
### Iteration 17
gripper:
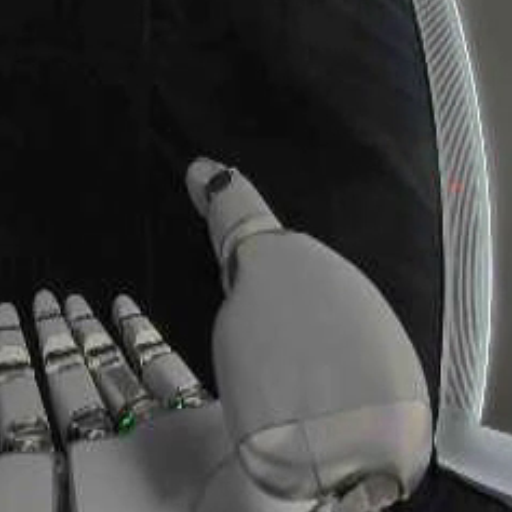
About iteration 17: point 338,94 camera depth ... 35.2 inches
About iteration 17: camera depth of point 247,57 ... 28.3 inches

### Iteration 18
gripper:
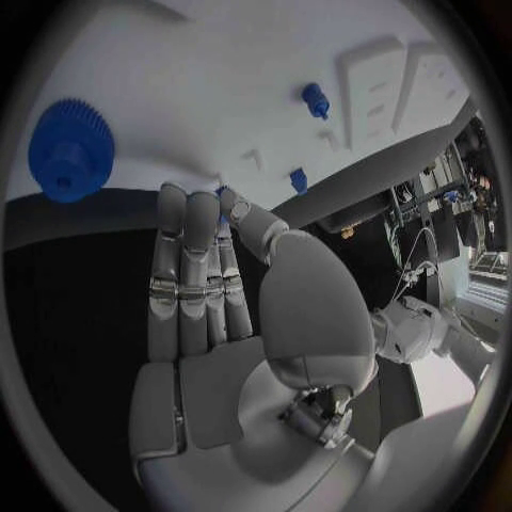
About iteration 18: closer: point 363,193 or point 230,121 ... point 230,121
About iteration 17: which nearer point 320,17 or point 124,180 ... point 124,180

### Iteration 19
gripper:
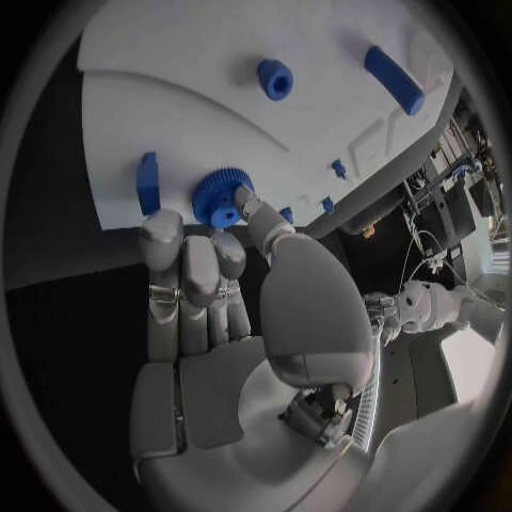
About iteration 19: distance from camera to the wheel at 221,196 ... 4.4 inches

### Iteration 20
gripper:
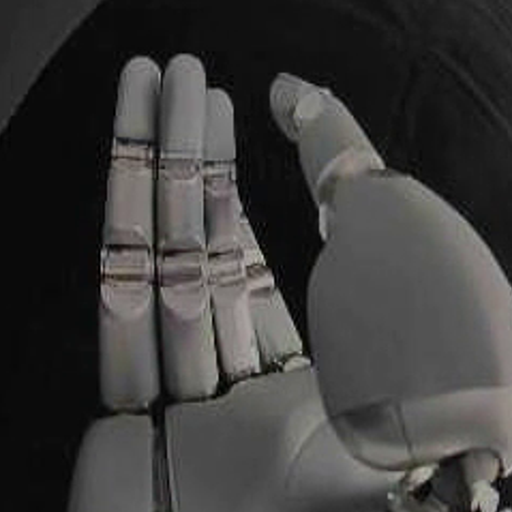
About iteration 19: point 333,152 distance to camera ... 5.2 inches
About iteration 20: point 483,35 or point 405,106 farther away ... point 483,35
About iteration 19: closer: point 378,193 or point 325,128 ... point 325,128
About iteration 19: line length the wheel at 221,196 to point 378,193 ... 22.9 inches
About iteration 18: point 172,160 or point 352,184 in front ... point 172,160
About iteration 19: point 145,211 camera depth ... 2.9 inches
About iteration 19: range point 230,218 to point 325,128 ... 4.5 inches
